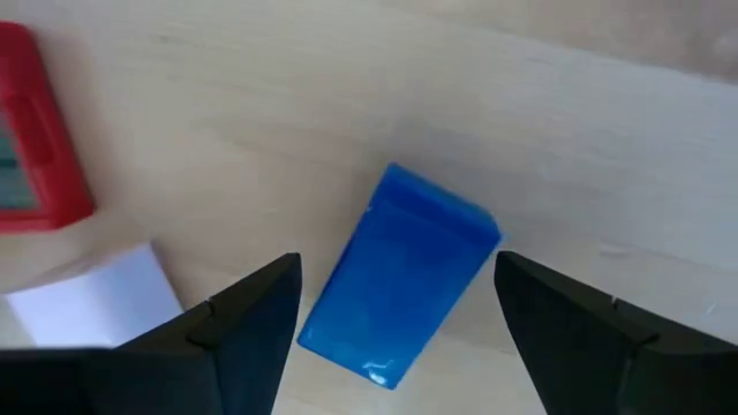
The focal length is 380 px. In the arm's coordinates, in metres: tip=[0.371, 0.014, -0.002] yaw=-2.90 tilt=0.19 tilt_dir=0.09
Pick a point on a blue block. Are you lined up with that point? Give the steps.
Blue block: at (399, 271)
Going straight down, the gripper lands at: (403, 269)
Error right in the image ~ -0.001 m
Error up in the image ~ 0.001 m
Image right, in the arm's axes = (cos(yaw), sin(yaw)) = (cos(-2.90), sin(-2.90)) = (-0.971, -0.239)
Image up, in the arm's axes = (-sin(yaw), cos(yaw)) = (0.239, -0.971)
Move = error right * image right + error up * image up = -0.001 * (-0.971, -0.239) + 0.001 * (0.239, -0.971) = (0.001, -0.001) m
New position = tip + move = (0.371, 0.014) + (0.001, -0.001) = (0.372, 0.013) m
Length of the move = sqrt(0.001**2 + (-0.001)**2) = 0.001 m
Lined up (within 0.02 m)? 0.001 < 0.02, so yes
